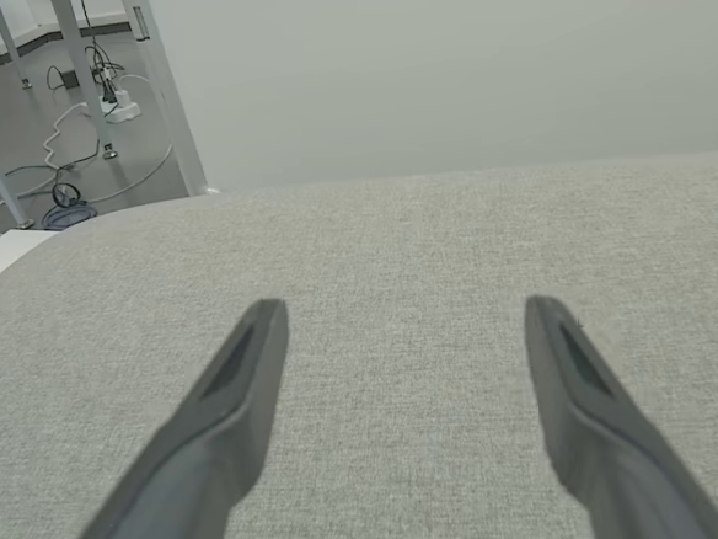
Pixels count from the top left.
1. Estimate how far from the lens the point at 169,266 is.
About 376 millimetres
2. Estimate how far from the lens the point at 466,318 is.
About 281 millimetres
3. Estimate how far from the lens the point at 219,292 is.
About 338 millimetres
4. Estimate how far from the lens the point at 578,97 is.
About 616 millimetres
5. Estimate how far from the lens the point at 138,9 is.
About 640 millimetres
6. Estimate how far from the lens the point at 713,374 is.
About 229 millimetres
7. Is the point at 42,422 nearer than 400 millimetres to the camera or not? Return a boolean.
True
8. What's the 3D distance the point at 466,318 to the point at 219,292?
About 141 millimetres
